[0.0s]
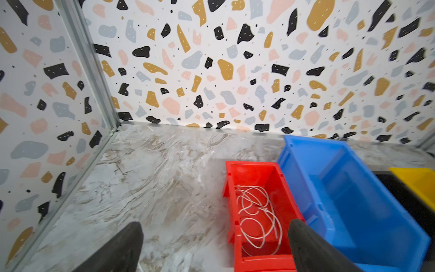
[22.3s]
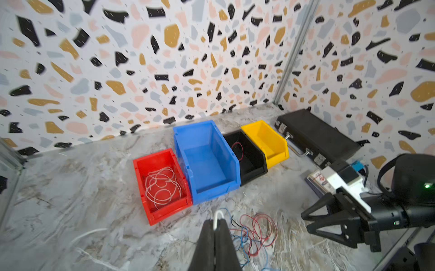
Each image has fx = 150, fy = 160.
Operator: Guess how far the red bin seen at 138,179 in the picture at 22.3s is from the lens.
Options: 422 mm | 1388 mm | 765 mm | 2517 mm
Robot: 422 mm
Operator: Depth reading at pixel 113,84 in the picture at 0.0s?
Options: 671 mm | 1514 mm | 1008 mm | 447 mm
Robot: 447 mm
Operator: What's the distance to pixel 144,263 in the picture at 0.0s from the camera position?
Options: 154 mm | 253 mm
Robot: 253 mm
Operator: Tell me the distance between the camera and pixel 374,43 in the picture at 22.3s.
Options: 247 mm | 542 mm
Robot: 542 mm
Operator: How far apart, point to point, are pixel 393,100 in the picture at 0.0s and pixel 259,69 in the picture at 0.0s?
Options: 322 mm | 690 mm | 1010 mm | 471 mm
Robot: 471 mm
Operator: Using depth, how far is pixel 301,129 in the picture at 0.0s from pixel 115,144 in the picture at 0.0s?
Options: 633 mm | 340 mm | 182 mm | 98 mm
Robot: 633 mm
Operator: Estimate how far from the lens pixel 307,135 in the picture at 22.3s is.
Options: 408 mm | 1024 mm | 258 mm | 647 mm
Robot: 647 mm
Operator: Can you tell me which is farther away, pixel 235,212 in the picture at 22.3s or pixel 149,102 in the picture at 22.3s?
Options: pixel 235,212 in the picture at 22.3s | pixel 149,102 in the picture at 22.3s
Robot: pixel 149,102 in the picture at 22.3s
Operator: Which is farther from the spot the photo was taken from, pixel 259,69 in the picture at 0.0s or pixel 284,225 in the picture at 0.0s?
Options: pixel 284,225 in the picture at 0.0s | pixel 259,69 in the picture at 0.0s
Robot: pixel 259,69 in the picture at 0.0s
